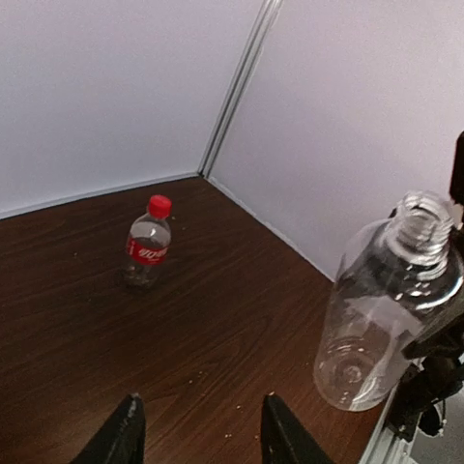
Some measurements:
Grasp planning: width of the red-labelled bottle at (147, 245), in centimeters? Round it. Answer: Somewhere near 6 centimeters.
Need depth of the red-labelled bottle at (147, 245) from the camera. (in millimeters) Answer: The depth is 455 millimeters.
